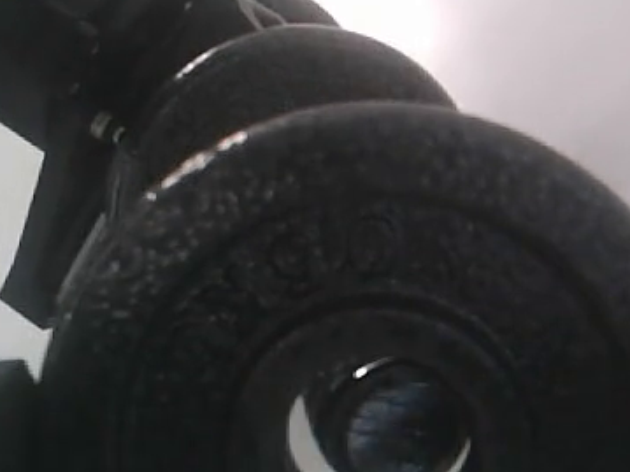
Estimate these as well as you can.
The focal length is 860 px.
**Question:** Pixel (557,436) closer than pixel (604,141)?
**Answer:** Yes.

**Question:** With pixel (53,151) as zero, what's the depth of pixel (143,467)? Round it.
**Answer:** -17 centimeters.

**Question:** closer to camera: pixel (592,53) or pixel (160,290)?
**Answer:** Pixel (160,290).

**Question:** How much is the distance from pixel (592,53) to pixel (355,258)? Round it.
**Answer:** 26 centimeters.

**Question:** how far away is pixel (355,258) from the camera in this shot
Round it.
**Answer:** 10 centimeters.

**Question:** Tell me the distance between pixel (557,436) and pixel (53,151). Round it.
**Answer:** 21 centimeters.

